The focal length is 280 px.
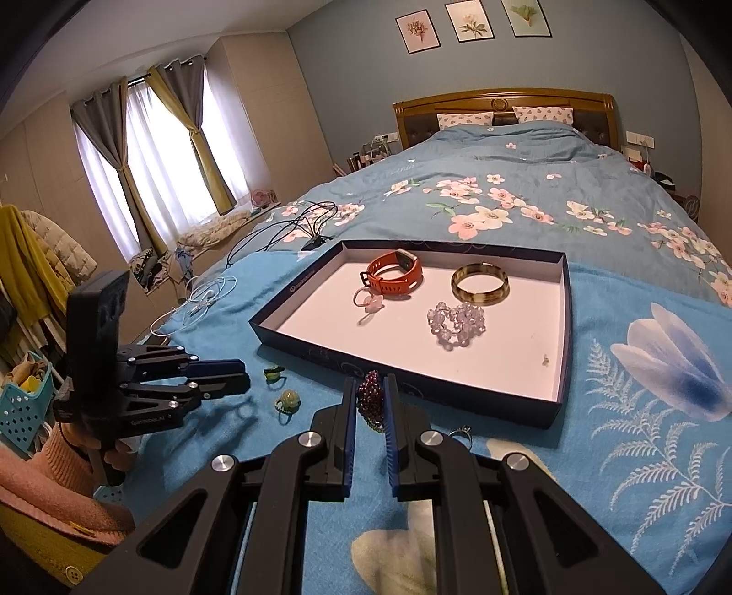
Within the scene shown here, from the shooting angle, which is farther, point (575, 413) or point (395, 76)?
point (395, 76)

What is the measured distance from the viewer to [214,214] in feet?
7.336

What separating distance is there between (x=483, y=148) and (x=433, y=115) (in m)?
0.971

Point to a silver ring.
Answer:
(460, 433)

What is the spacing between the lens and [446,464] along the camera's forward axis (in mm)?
68

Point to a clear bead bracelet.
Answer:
(458, 322)

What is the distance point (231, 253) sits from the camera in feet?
3.300

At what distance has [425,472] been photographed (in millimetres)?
70

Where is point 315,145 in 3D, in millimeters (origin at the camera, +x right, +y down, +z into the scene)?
(-548, -1801, 2529)

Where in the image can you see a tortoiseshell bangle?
[481, 282]

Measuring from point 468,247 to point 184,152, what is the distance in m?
2.722

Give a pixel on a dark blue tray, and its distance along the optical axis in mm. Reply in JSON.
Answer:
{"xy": [412, 389], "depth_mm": 197}

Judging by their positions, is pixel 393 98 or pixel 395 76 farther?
pixel 393 98

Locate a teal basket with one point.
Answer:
[25,408]

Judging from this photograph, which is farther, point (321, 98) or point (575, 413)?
point (321, 98)

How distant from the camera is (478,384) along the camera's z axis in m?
0.195

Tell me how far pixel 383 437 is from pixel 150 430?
0.543ft

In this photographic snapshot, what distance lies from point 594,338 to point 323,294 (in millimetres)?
306

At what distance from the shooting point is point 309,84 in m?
2.153

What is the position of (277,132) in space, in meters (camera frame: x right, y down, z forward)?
(-0.852, -1.746, 2.145)

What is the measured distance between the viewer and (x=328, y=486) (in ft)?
0.216

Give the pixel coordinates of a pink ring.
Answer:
[368,301]

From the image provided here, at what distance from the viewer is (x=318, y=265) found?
1.212 ft
